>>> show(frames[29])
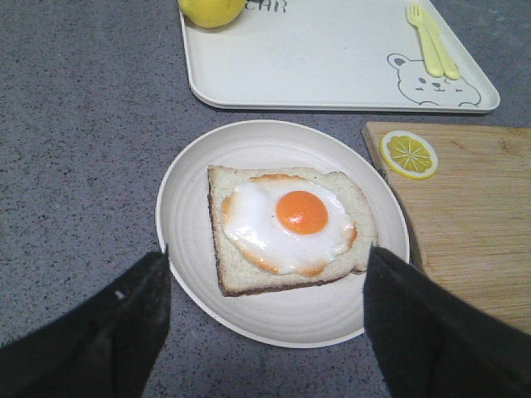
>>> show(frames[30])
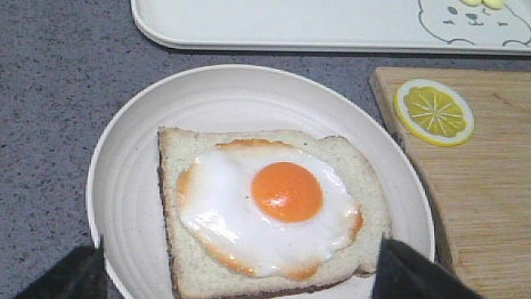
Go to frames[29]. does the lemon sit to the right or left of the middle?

right

